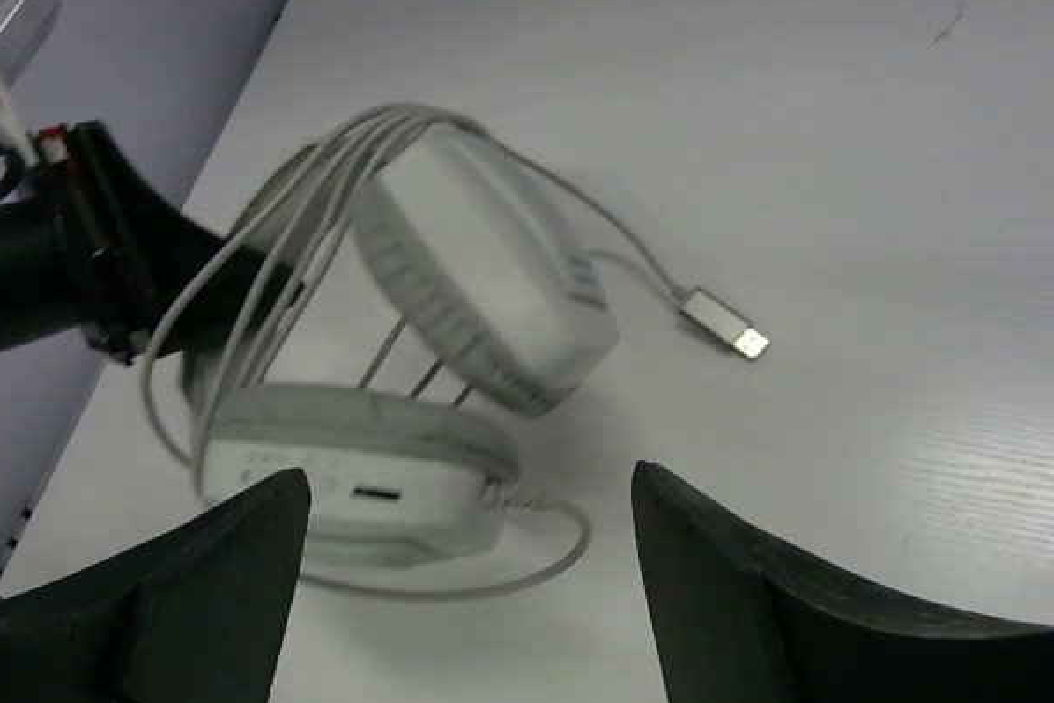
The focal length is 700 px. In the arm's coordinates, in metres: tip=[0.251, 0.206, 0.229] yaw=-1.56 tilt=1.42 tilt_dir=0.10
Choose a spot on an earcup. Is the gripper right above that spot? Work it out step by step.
Earcup: at (323, 414)
Spot straight below the gripper: (723, 635)
Gap right in the image ≈ -0.068 m
Gap up in the image ≈ 0.045 m
Image right, in the arm's axes = (cos(yaw), sin(yaw)) = (cos(-1.56), sin(-1.56)) = (0.011, -1.000)
Image up, in the arm's axes = (-sin(yaw), cos(yaw)) = (1.000, 0.011)
Move = gap right × image right + gap up × image up = -0.068 × (0.011, -1.000) + 0.045 × (1.000, 0.011) = (0.044, 0.068) m
New position = tip + move = (0.251, 0.206) + (0.044, 0.068) = (0.295, 0.274) m
Distance to move = √(0.044² + 0.068²) = 0.081 m
Lined up (within 0.02 m)? 0.081 ≥ 0.02, so no
